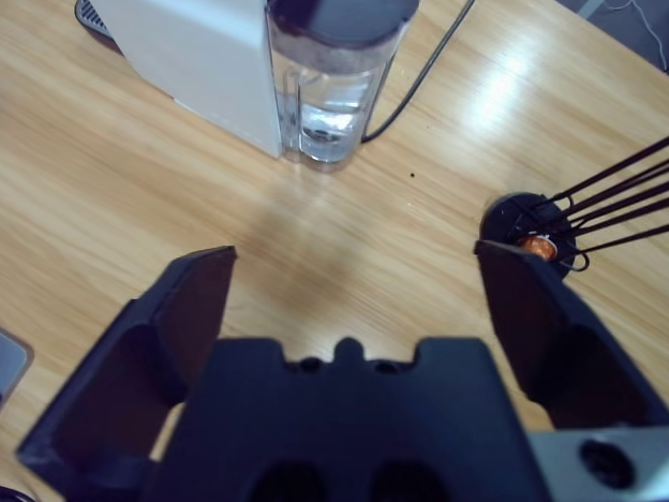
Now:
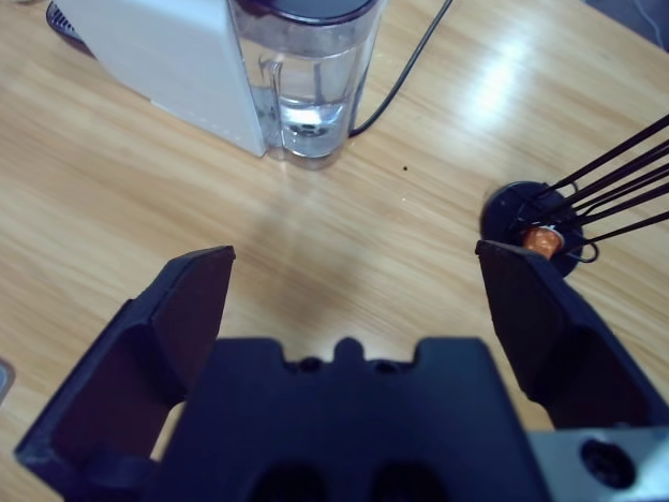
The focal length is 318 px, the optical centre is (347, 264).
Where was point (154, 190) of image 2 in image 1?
[175, 185]
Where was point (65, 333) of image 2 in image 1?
[86, 316]
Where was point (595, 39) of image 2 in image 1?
[598, 58]
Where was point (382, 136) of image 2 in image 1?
[392, 144]
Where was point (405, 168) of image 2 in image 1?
[412, 175]
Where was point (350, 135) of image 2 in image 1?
[362, 141]
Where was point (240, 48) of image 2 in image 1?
[272, 62]
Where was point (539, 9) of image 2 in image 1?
[546, 27]
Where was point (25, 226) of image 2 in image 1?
[49, 213]
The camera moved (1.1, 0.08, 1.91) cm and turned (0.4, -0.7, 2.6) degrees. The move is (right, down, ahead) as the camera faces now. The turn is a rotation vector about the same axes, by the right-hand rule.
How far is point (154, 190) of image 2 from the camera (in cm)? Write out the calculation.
In image 1: (175, 185)
Lens distortion: small
Corrected for the turn = (175, 185) rotated by (-0.4, 0.7, -2.6) degrees = (177, 196)
Parallax in x = 177 − 154 = 23 px
Pixels from centre = 177 − 347 = -170 px
Depth = (focal length × move right − pixels from centre × move ahead) ÷ parallax = (318 × 1.1 − (-170) × 1.91) ÷ 23 = (349.8 − (-324.7)) ÷ 23 = 674.5 ÷ 23 = 29.3 cm
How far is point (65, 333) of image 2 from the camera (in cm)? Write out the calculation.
In image 1: (86, 316)
Lens distortion: small
Corrected for the turn = (86, 316) rotated by (-0.4, 0.7, -2.6) degrees = (95, 329)
Parallax in x = 95 − 65 = 30 px
Pixels from centre = 95 − 347 = -252 px
Depth = (focal length × move right − pixels from centre × move ahead) ÷ parallax = (318 × 1.1 − (-252) × 1.91) ÷ 30 = (349.8 − (-481.32)) ÷ 30 = 831.12 ÷ 30 = 27.7 cm
